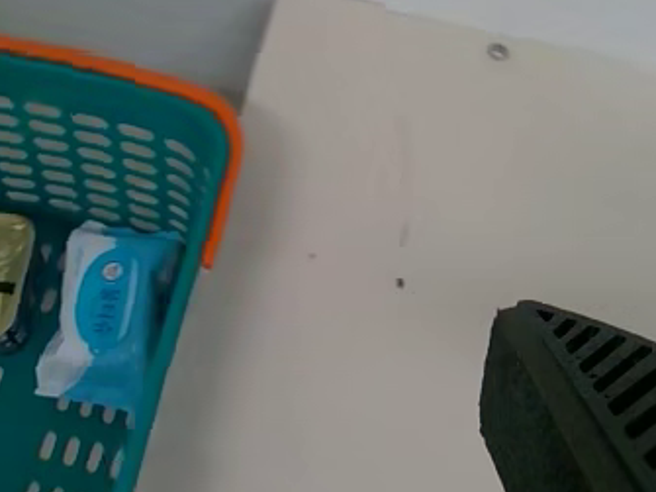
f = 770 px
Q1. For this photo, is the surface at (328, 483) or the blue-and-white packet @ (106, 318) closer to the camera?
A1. surface at (328, 483)

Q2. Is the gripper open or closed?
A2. Can't tell; only one part is visible.

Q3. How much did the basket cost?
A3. The photo can't tell me its price.

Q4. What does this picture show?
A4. A teal basket with an orange rim holds a few packaged items on a pale surface, with a dark slotted gripper part at the lower right.

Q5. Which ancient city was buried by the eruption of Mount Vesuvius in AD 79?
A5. Pompeii

